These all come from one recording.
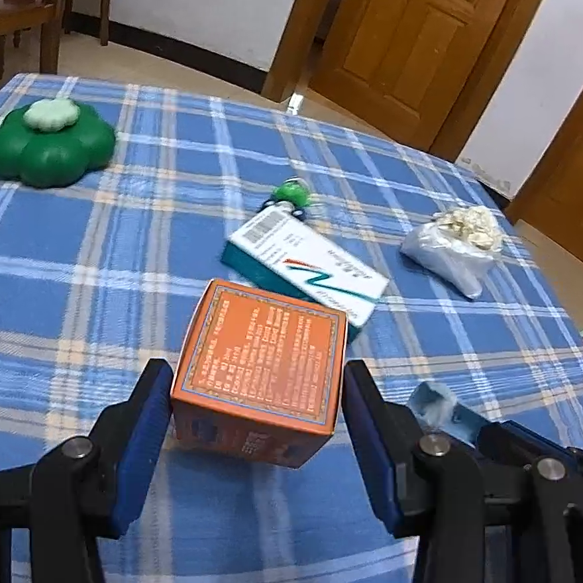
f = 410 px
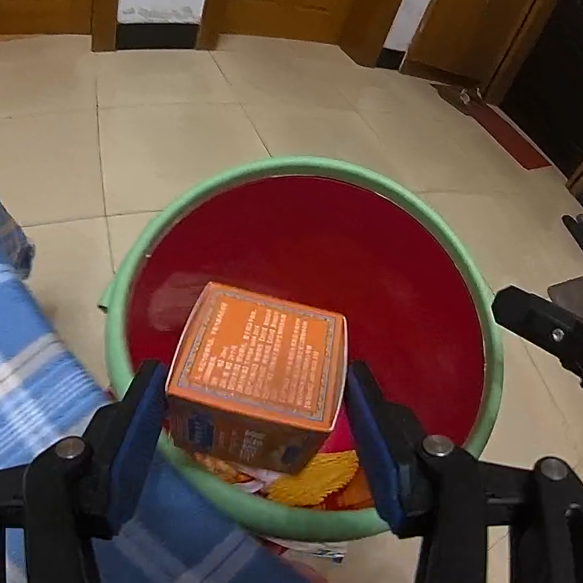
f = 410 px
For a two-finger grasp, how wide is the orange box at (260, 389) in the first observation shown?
Looks like 0.047 meters.
